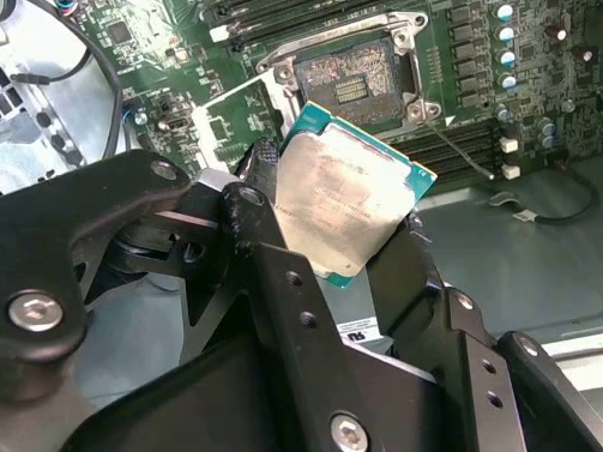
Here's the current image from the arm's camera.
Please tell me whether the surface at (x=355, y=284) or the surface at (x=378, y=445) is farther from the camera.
surface at (x=355, y=284)
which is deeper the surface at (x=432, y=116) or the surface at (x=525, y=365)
surface at (x=432, y=116)
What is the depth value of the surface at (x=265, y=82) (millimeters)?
278
